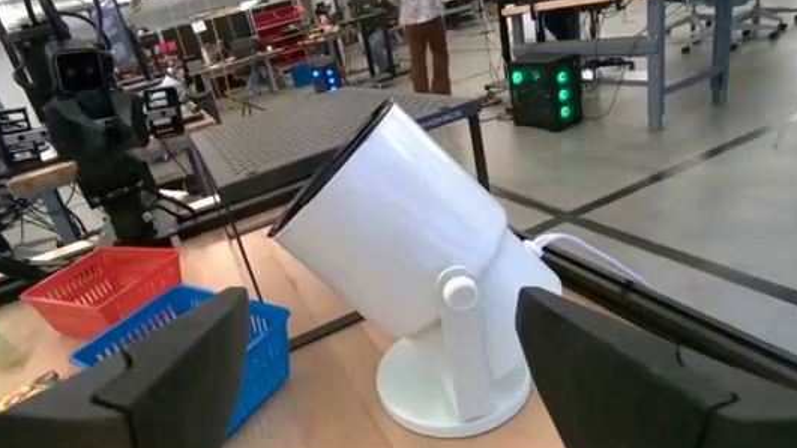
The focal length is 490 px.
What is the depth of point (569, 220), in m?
2.099
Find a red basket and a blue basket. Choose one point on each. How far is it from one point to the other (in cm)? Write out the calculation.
Red basket: pixel (110, 275), depth ≈ 60.1 cm
Blue basket: pixel (266, 355), depth ≈ 34.8 cm
Gap across the image ≈ 23.5 cm
Depth gap = 60.1 - 34.8 = 25.3 cm
Distance = √(gap across the image² + depth gap²) = √(23.5² + 25.3²) = 34.5 cm
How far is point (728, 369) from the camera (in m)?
0.068
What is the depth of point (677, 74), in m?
3.049
